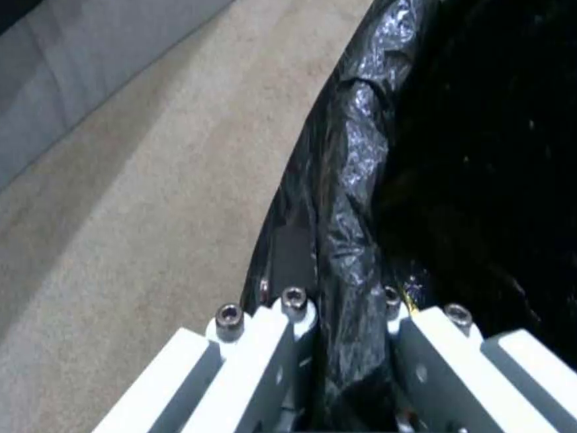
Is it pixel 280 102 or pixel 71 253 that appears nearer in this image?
pixel 71 253

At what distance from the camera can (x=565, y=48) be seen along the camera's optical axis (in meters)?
0.161

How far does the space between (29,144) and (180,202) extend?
0.232 metres

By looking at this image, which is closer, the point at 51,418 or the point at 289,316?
the point at 289,316

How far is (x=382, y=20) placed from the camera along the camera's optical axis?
128 mm

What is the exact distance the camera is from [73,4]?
1.497ft

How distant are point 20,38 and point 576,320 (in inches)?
24.17

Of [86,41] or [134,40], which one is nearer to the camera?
[86,41]

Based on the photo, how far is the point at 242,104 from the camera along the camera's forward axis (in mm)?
624

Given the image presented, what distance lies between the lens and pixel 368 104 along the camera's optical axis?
4.61 inches

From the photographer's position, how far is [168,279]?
17.79 inches

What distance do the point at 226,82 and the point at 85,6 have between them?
9.81 inches

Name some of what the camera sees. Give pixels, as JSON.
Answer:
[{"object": "liner", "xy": [351, 202]}]

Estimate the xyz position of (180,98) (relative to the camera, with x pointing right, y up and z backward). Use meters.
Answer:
(-0.204, 0.167, -0.611)

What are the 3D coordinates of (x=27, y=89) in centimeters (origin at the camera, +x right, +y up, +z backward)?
(-36.4, 13.3, -44.9)

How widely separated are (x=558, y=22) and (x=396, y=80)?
0.103 meters

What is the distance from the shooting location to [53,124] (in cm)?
50.6

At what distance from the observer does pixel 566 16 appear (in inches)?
6.06
